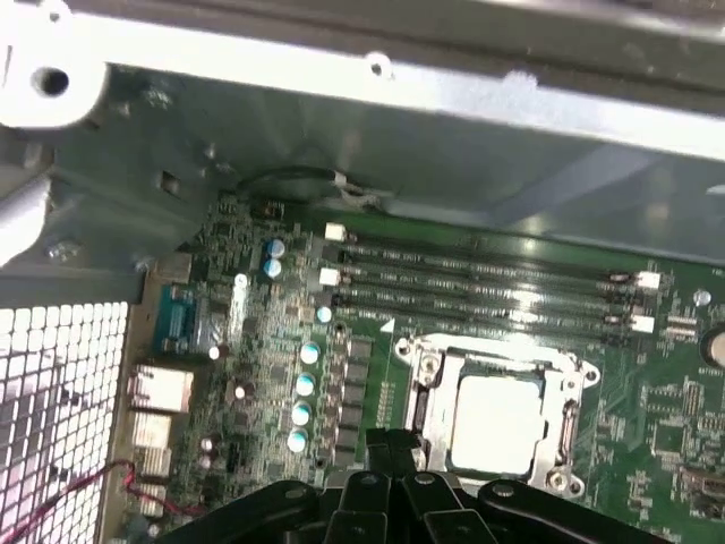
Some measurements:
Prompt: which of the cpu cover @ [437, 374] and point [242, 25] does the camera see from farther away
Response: Probably the cpu cover @ [437, 374].

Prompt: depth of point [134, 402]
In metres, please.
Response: Close to 0.185 m.

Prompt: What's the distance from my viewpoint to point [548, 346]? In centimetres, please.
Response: About 22.0 cm.

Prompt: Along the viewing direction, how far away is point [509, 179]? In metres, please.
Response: It's 0.149 m away.

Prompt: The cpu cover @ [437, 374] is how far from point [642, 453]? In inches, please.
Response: Somewhere around 4.4 in.

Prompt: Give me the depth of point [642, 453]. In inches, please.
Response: 8.8 in or so.

